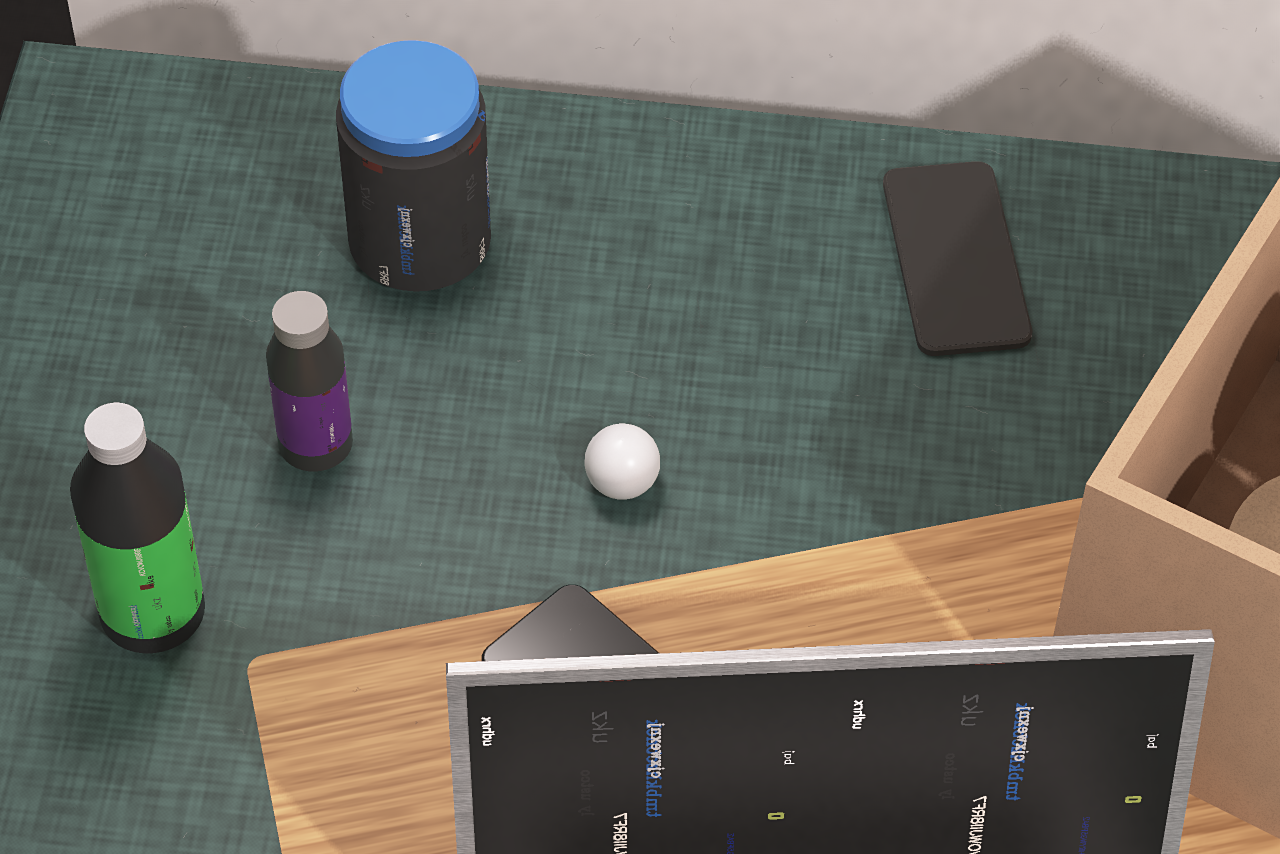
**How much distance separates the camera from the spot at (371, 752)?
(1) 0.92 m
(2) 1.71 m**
2

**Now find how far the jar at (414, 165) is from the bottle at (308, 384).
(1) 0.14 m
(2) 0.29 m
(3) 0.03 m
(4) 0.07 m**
1

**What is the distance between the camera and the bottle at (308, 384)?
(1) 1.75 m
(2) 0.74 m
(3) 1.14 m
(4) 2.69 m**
1

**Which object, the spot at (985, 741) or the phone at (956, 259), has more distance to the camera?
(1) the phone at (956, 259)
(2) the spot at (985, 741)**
1

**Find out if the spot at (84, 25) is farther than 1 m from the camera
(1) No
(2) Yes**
2

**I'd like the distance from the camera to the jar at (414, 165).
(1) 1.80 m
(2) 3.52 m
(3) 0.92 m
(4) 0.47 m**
1

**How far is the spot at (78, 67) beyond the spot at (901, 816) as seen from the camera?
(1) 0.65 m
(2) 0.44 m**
2

